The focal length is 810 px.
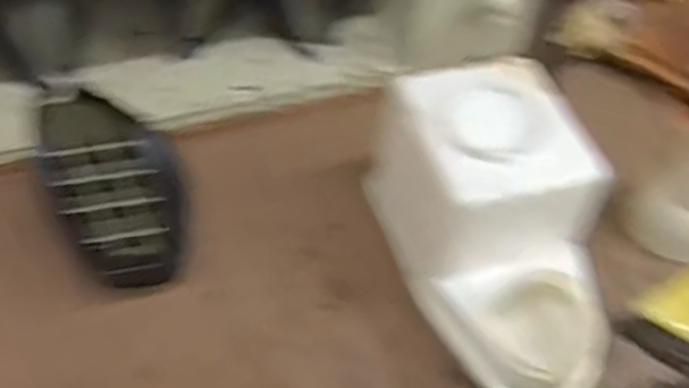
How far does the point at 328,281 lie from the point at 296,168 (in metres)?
0.100

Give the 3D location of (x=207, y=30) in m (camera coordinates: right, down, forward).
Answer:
(-0.119, -0.142, 0.693)

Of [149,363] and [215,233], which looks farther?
[215,233]

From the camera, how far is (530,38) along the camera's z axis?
698 millimetres

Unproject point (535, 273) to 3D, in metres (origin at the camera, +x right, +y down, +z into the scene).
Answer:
(0.121, 0.051, 0.521)

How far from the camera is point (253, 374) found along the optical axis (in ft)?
1.680

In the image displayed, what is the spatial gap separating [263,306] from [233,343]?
0.107 feet

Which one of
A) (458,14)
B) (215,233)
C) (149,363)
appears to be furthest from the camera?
(458,14)

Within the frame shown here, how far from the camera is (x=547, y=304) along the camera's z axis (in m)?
0.526

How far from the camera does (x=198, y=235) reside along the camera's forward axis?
56.6cm

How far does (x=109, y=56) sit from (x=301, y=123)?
0.180m

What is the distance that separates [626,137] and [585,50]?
0.087 meters

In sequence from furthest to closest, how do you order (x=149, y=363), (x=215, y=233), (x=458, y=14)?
(x=458, y=14) → (x=215, y=233) → (x=149, y=363)

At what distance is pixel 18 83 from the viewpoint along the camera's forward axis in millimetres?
651

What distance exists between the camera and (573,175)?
0.495 m

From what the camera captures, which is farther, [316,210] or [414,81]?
[316,210]

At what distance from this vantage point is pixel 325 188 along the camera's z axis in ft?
1.986

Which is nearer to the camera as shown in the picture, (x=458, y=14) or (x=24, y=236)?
(x=24, y=236)

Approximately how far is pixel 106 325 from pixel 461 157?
255mm

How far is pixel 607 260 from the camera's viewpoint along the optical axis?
592 millimetres

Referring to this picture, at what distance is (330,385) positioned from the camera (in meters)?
0.512

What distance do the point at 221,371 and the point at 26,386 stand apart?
4.74 inches

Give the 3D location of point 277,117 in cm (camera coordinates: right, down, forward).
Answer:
(-5.4, -6.1, 64.4)
